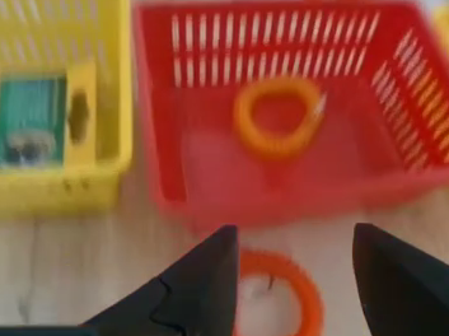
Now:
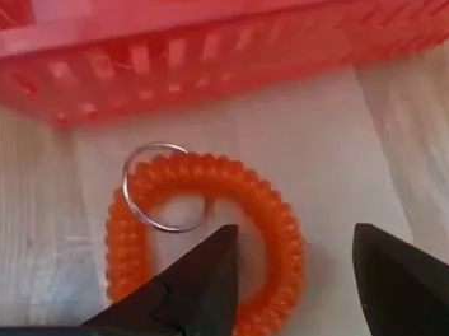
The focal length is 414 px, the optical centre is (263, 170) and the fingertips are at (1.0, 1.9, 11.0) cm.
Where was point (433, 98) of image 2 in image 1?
[411, 232]
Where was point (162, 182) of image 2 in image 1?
[248, 266]
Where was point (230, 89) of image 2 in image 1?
[290, 217]
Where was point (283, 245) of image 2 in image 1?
[313, 308]
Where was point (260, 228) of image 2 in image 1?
[299, 297]
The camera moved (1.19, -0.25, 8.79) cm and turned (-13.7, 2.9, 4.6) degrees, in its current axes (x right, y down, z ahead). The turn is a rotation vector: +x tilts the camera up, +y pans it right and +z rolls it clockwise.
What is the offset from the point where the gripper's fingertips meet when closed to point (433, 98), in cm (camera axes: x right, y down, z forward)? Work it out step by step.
Same point in image 1: (411, 232)
Lens distortion: small
Corrected for the turn = (411, 232) rotated by (13.7, -2.9, -4.6) degrees = (388, 121)
Shift in x = 388 - 433 = -45 px
Pixels from centre = 388 - 263 = 125 px
Depth = (focal length · move right - pixels from centre · move ahead) / shift = (414 · 1.19 - 125 · 8.79) / (-45) = (492.66 - 1098.75) / (-45) = -606.09 / (-45) = 13.5 cm
Right of the camera = (x - centre x) · depth / focal length = (433 - 263) · 13.5 / 414 = 5.5 cm
Down from the camera = (y - centre y) · depth / focal length = (98 - 170) · 13.5 / 414 = -2.3 cm
Offset = (right, down, depth) - fingertips = (5.5, -2.3, 13.5) - (1.0, 1.9, 11.0) = (4.5, -4.2, 2.5) cm
Would closing now pinch that exact spot? no
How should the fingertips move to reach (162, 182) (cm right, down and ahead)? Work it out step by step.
Same point in image 1: (248, 266)
Lens distortion: small
Corrected for the turn = (248, 266) rotated by (13.7, -2.9, -4.6) degrees = (231, 167)
Shift in x = 231 - 162 = 69 px
Pixels from centre = 231 - 263 = -32 px
Depth = (focal length · move right - pixels from centre · move ahead) / shift = (414 · 1.19 - (-32) · 8.79) / 69 = (492.66 - (-281.28)) / 69 = 773.94 / 69 = 11.2 cm
Right of the camera = (x - centre x) · depth / focal length = (162 - 263) · 11.2 / 414 = -2.7 cm
Down from the camera = (y - centre y) · depth / focal length = (182 - 170) · 11.2 / 414 = 0.3 cm
Offset = (right, down, depth) - fingertips = (-2.7, 0.3, 11.2) - (1.0, 1.9, 11.0) = (-3.7, -1.6, 0.2) cm
Would closing now pinch that exact spot? maybe
